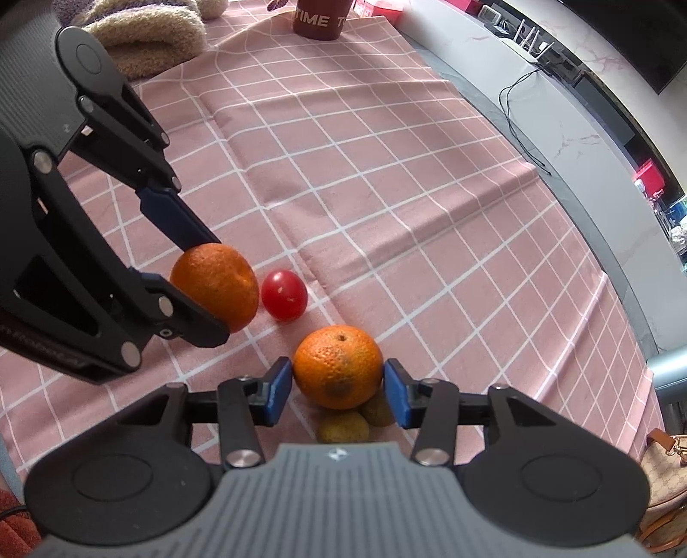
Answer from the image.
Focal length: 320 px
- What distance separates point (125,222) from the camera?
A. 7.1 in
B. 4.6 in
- A
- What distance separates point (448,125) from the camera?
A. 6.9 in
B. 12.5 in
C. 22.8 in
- B
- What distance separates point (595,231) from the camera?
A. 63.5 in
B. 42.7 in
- B
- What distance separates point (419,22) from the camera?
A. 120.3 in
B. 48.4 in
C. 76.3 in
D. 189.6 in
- B
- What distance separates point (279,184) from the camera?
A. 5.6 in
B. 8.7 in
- B
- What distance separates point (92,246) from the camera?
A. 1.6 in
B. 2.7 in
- B
